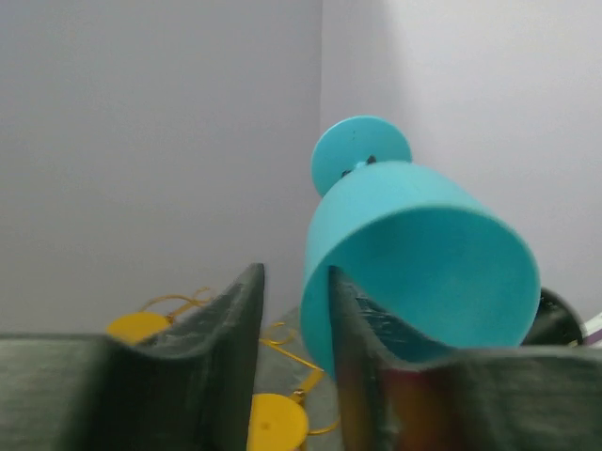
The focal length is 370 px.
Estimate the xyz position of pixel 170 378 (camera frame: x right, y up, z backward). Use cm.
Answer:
(-1.9, -2.2, -5.4)

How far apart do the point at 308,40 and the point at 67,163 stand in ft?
1.996

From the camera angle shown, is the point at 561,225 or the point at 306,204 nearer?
the point at 561,225

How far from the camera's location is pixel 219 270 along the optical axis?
2.760 feet

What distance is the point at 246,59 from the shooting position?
0.757m

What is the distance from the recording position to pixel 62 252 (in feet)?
1.861

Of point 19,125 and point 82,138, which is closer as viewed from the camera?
point 19,125

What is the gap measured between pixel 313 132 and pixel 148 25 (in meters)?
0.478

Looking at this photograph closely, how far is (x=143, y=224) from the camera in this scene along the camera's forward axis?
667 mm

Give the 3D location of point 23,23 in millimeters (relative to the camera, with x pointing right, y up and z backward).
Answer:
(-354, 263, -468)

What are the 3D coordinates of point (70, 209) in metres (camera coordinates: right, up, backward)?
(-0.354, 0.028, -0.563)

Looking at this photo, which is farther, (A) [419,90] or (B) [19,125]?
(A) [419,90]

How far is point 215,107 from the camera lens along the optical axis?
0.727 meters

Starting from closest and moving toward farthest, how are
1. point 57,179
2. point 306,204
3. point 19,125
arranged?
point 19,125 < point 57,179 < point 306,204

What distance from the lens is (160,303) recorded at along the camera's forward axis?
73.7 centimetres

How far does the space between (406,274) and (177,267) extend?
63.6 cm

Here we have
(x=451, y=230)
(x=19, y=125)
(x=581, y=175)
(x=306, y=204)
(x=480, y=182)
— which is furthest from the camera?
(x=306, y=204)

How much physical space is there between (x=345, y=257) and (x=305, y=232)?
2.812 feet

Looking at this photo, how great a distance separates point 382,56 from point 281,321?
736 mm

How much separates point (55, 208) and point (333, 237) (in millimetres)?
562

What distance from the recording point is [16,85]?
0.477 metres

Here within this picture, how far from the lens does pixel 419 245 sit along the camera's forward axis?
189 millimetres

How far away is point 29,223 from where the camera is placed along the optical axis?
0.523 m
